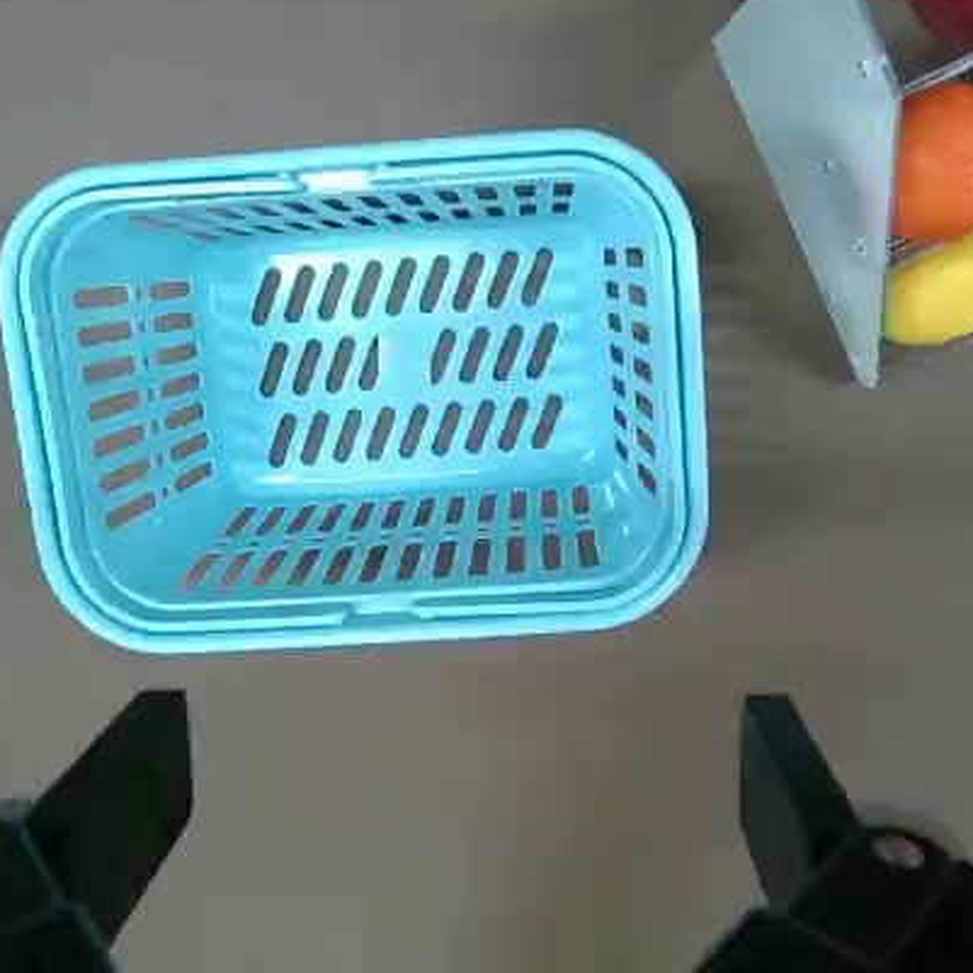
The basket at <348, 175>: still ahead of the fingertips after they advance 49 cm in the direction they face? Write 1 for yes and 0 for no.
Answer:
0
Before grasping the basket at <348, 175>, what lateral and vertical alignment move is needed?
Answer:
Left 8 cm / up 12 cm.
